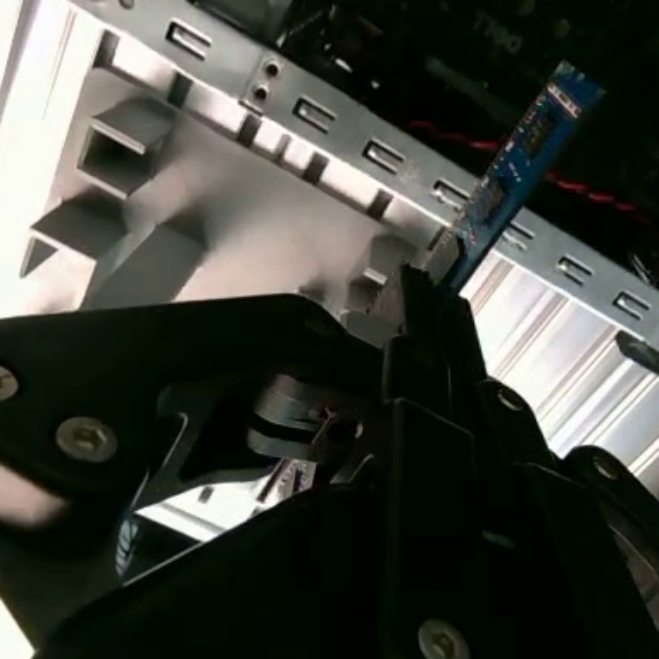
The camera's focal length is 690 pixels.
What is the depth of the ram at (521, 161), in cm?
14.3
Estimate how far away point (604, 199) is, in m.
0.202
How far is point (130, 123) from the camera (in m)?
0.329
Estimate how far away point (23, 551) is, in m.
0.073
